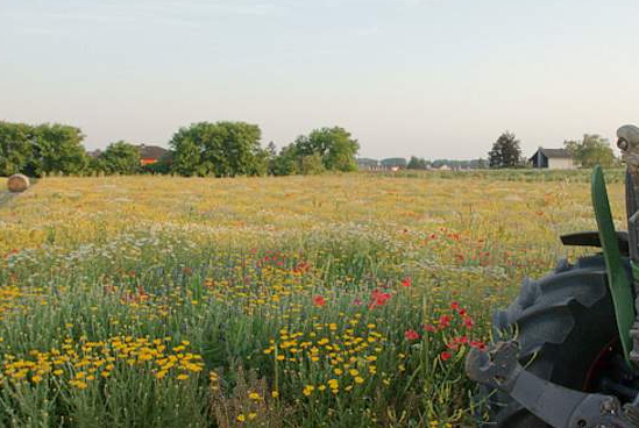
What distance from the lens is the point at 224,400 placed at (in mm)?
4200

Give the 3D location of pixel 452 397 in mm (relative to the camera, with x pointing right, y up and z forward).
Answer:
(727, -1007, 4546)

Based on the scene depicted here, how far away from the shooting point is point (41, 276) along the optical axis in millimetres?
6970

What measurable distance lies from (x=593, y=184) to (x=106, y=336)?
3106 millimetres

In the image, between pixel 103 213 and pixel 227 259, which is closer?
pixel 227 259

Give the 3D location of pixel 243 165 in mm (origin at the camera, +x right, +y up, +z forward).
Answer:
(-6648, 4272, 75470)

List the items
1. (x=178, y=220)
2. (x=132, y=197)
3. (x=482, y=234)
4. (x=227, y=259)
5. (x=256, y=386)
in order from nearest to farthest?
(x=256, y=386) < (x=227, y=259) < (x=482, y=234) < (x=178, y=220) < (x=132, y=197)

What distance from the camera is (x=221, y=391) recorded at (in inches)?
176

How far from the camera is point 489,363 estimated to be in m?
3.12

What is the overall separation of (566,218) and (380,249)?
551 centimetres

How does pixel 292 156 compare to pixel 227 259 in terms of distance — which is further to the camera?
pixel 292 156

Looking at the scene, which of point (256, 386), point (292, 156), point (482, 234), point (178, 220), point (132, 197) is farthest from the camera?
point (292, 156)

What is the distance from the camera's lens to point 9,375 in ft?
14.0

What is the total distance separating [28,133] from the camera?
74.1 metres

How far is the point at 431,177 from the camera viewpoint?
38.4 m

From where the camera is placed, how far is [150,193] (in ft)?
72.7

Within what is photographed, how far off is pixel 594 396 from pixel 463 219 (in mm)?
9713

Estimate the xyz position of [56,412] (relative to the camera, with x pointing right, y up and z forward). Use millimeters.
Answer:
(-1301, -988, 4297)

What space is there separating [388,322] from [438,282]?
1.18 metres

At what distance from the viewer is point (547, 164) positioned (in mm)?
62044

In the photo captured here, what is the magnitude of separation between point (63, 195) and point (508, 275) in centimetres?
1624

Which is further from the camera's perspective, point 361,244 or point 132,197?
point 132,197

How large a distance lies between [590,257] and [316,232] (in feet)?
20.2
